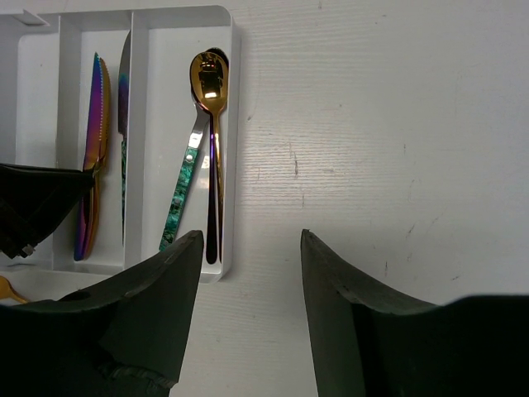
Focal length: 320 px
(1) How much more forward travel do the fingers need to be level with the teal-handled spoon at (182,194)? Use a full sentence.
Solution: Depth-wise, along the approach, the teal-handled spoon at (182,194) lies in front of the fingers by 134 millimeters.
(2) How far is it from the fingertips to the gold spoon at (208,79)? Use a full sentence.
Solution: From the fingertips, the distance to the gold spoon at (208,79) comes to 216 millimeters.
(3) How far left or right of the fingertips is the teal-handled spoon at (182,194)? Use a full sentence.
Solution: Measured left/right from the fingertips, the teal-handled spoon at (182,194) sits 79 millimeters left.
